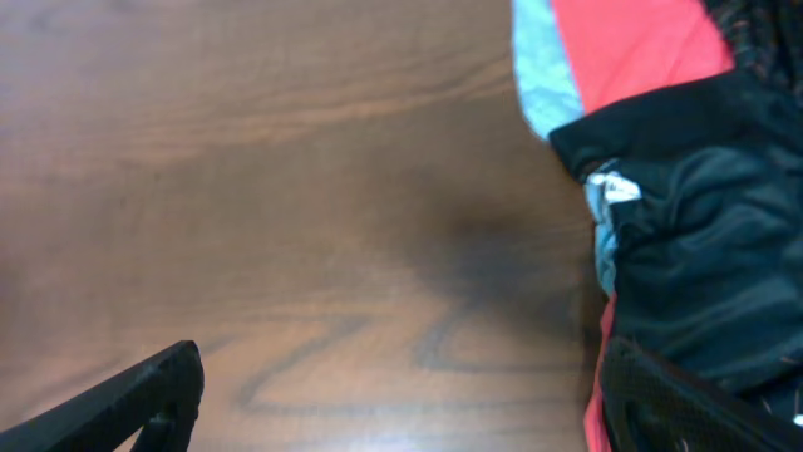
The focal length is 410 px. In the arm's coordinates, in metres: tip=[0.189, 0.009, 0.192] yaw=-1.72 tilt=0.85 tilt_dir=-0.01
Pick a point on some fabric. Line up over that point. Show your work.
Fabric: at (698, 142)
Going straight down, the gripper lands at: (445, 393)
Gap right in the image ≈ 0.181 m
Gap up in the image ≈ 0.159 m
Image right, in the arm's axes = (cos(yaw), sin(yaw)) = (cos(-1.72), sin(-1.72)) = (-0.149, -0.989)
Image up, in the arm's axes = (-sin(yaw), cos(yaw)) = (0.989, -0.149)
Move = gap right × image right + gap up × image up = 0.181 × (-0.149, -0.989) + 0.159 × (0.989, -0.149) = (0.130, -0.203) m
Target = tip + move = (0.189, 0.009) + (0.130, -0.203) = (0.319, -0.194) m
Distance to move = √(0.130² + (-0.203)²) = 0.241 m
Lined up already (within 0.02 m)? 0.241 ≥ 0.02, so no
